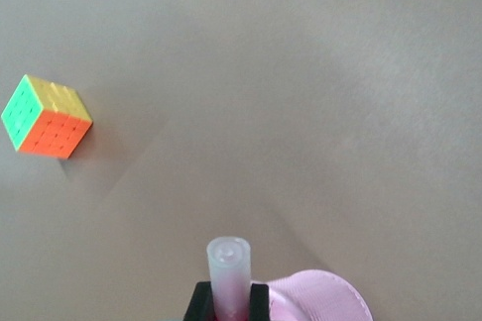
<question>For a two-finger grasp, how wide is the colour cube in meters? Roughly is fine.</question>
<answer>0.09</answer>
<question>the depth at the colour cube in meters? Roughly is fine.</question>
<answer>0.39</answer>
